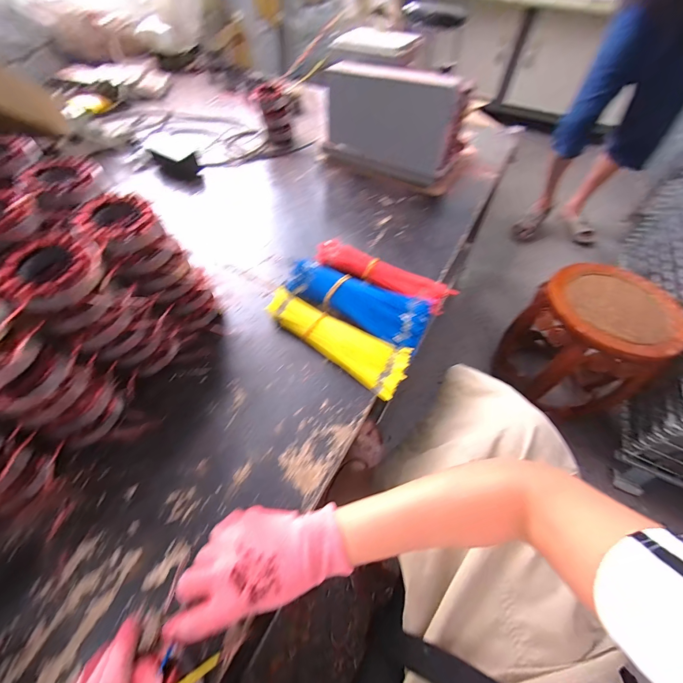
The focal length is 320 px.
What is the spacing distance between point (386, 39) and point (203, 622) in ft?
3.45

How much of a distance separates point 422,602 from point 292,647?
514mm

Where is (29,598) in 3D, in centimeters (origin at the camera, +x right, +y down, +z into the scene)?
(-30.4, 25.1, 30.9)

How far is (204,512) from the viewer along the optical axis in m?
0.36

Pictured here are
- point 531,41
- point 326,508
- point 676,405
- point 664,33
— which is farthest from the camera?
point 531,41

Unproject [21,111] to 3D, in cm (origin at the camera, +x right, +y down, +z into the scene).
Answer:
(-68.1, -48.9, 67.5)

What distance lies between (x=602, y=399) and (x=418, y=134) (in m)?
0.88

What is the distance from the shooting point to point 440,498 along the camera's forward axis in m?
0.30

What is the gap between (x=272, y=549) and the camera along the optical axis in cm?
27.0

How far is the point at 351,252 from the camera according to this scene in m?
0.58

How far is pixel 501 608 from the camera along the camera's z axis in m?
0.37

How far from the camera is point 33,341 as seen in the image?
326 mm

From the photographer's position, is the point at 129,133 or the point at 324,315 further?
the point at 129,133

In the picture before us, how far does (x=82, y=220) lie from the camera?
1.162 ft

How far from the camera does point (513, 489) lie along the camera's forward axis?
0.936ft

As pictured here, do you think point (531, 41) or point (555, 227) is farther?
point (531, 41)

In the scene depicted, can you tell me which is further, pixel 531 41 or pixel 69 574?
pixel 531 41

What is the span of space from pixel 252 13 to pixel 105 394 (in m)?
1.92

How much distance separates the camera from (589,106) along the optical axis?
112.4cm

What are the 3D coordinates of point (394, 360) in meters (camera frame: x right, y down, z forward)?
(0.075, 0.027, 0.452)

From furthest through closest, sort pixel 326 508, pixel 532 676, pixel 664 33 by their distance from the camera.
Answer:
pixel 664 33, pixel 532 676, pixel 326 508

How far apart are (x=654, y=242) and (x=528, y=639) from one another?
1.28m

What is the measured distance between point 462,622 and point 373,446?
391mm
